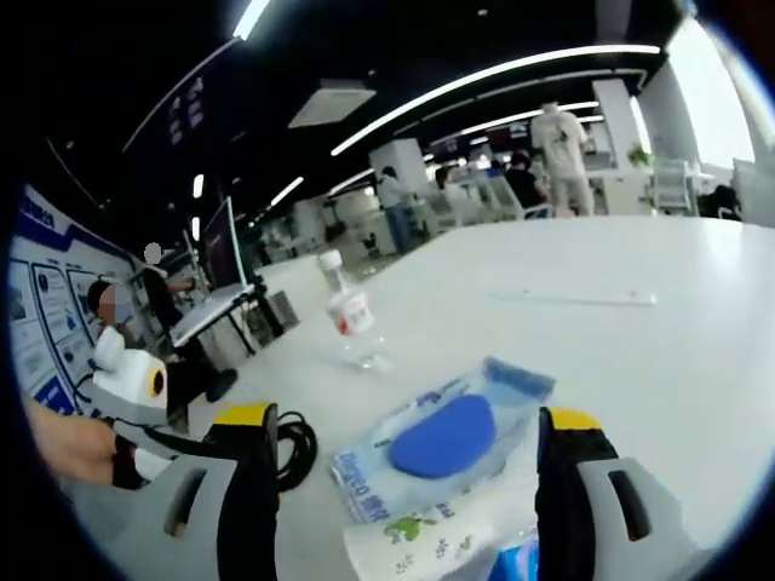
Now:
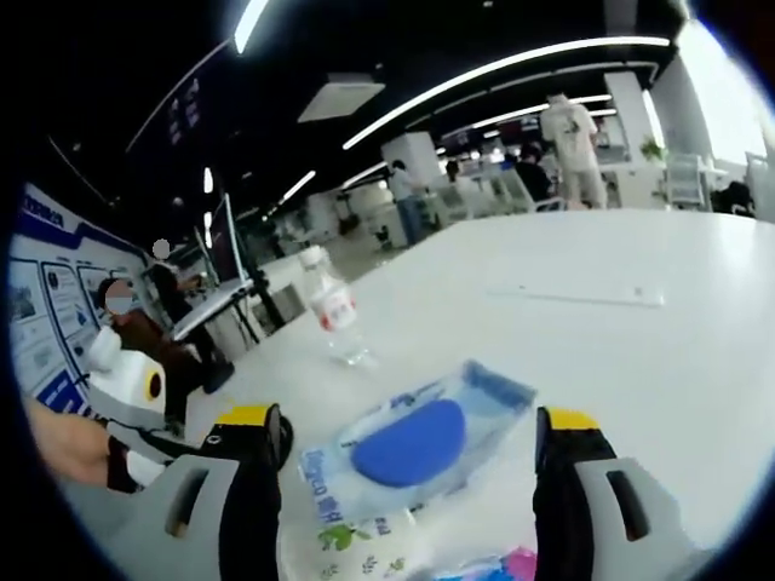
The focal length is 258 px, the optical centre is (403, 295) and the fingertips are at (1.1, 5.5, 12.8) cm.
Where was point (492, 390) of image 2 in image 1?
[514, 383]
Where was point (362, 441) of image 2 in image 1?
[395, 439]
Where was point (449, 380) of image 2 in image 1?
[471, 377]
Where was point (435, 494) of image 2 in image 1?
[478, 478]
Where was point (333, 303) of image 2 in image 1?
[352, 307]
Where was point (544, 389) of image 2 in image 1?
[558, 380]
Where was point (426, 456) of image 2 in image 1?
[461, 447]
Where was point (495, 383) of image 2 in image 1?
[516, 377]
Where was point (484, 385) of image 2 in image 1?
[506, 379]
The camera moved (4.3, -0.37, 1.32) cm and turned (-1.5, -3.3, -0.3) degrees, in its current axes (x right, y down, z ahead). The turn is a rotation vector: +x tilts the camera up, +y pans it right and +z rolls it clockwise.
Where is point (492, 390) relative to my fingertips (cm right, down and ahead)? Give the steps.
Match in image 1: (514, 383)
Lens distortion: too large to triangulate
Depth by eye ≈ 21.8 cm
Right of the camera ≈ 8.3 cm
Down from the camera ≈ 8.8 cm
Offset = (right, down, depth) - fingertips = (8.3, 8.8, 21.8) - (1.1, 5.5, 12.8) = (7.2, 3.3, 9.0) cm
Is that point where the fingertips would close? no
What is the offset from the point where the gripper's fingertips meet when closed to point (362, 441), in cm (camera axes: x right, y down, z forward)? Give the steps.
Match in image 1: (395, 439)
Lens distortion: too large to triangulate
Depth by eye ≈ 21.5 cm
Right of the camera ≈ -3.9 cm
Down from the camera ≈ 13.9 cm
Offset = (right, down, depth) - fingertips = (-3.9, 13.9, 21.5) - (1.1, 5.5, 12.8) = (-5.0, 8.4, 8.7) cm
Is that point where the fingertips would close? no
